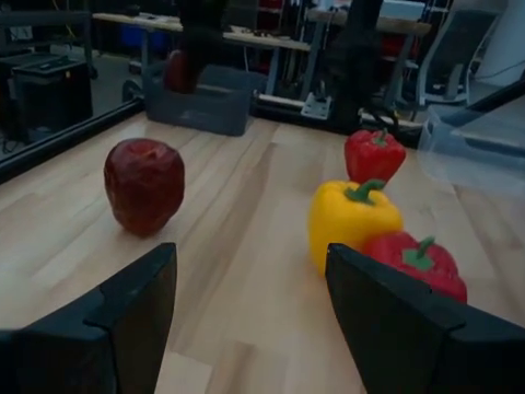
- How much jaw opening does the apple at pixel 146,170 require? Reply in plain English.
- 6.8 cm wide.
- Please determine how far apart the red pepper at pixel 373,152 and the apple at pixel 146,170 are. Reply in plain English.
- Around 28.1 cm.
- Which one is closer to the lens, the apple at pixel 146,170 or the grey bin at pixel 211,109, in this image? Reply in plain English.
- Looks like the apple.
